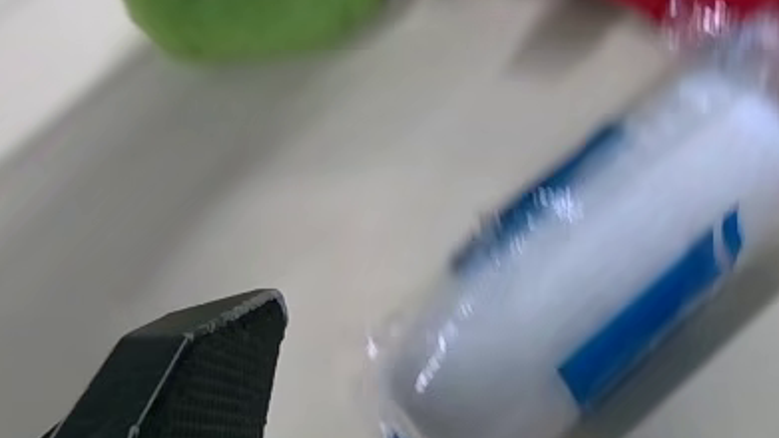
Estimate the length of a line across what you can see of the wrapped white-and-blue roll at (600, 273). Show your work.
Actual size: about 4.3 cm
Edges: (520, 193), (696, 369)
Size in pixels = sqrt((696 - 520)^2 + (369 - 193)^2) = 249 px
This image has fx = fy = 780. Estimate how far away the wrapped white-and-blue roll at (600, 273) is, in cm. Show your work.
Depth = focal length * actual size / size in pixels = 780 * 4.3 / 249 = 13.5 cm
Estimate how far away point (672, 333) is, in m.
0.14
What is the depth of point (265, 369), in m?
0.10
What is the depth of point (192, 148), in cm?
19.4
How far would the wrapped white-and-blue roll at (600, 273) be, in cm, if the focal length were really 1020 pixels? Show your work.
Depth = focal length * actual size / size in pixels = 1020 * 4.3 / 249 = 17.6 cm
